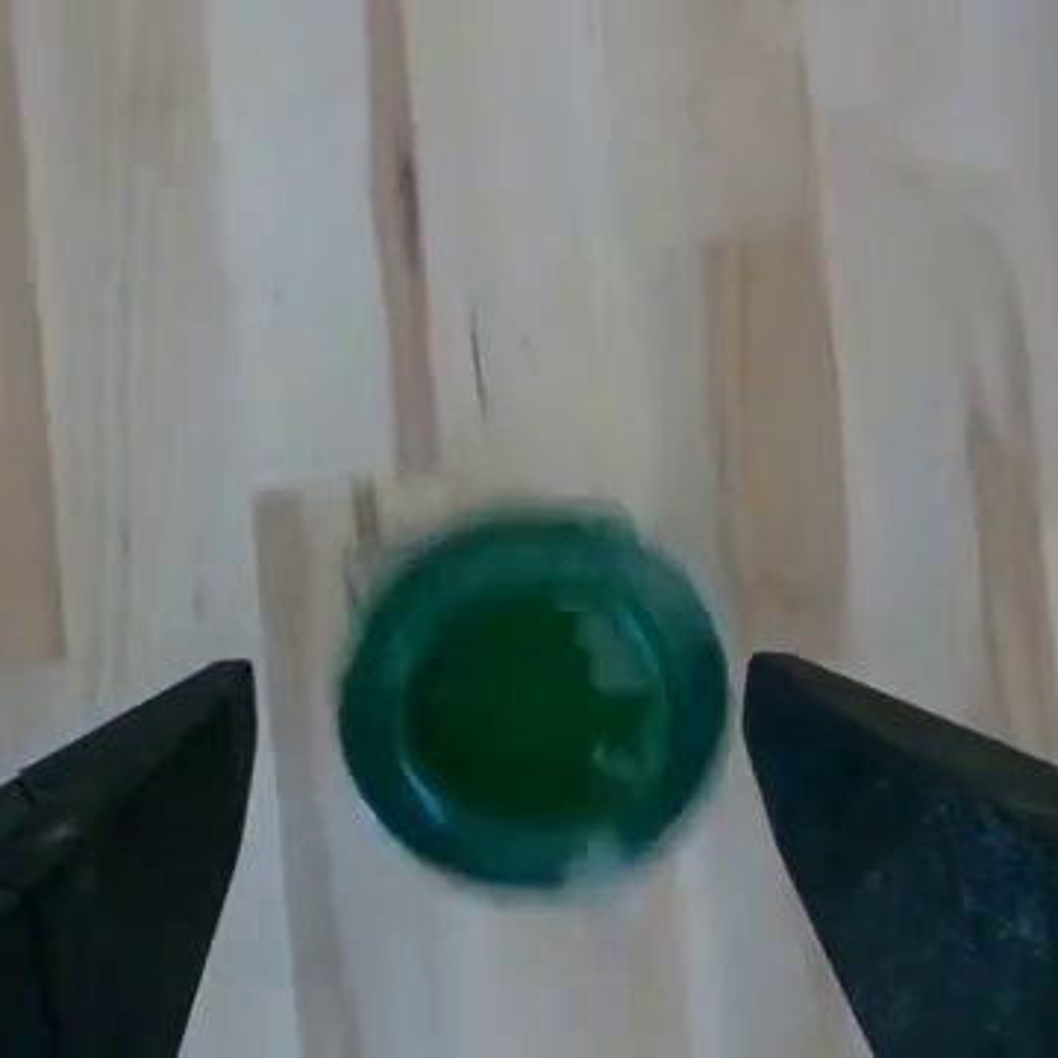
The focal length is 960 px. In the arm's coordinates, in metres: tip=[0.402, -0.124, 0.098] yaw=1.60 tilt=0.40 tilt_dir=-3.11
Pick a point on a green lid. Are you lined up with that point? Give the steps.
Green lid: pixel (533, 697)
Going straight down, the gripper lands at: (493, 702)
Offset right in the picture ≈ 0.004 m
Offset up in the picture ≈ 0.001 m
Picture right, in the arm's axes = (cos(yaw), sin(yaw)) = (cos(1.60), sin(1.60)) = (-0.029, 1.000)
Picture up, in the arm's axes = (-sin(yaw), cos(yaw)) = (-1.000, -0.029)
Move = offset right · picture right + offset up · picture up = 0.004 · (-0.029, 1.000) + 0.001 · (-1.000, -0.029) = (-0.001, 0.004) m
New position = tip + move = (0.402, -0.124) + (-0.001, 0.004) = (0.401, -0.120) m
Length of the move = √((-0.001)² + 0.004²) = 0.004 m
Lined up (within 0.02 m)? 0.004 < 0.02, so yes
